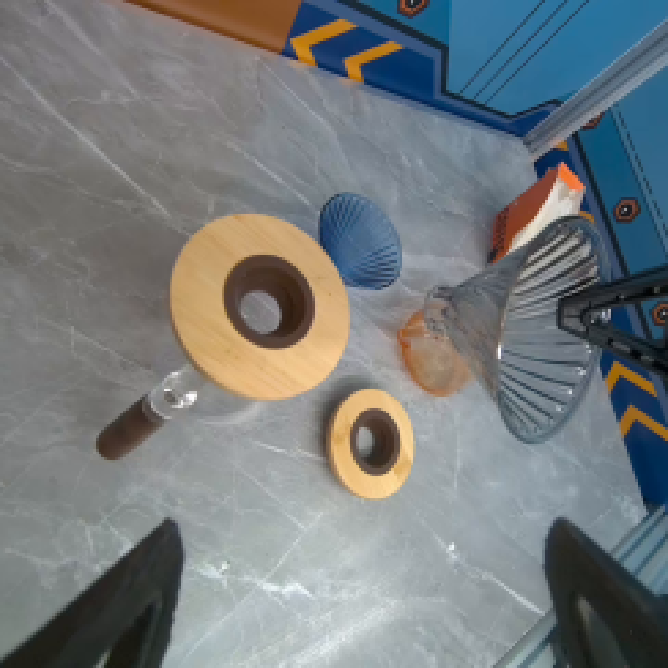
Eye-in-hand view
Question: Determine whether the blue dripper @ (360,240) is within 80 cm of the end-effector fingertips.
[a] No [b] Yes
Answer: [b]

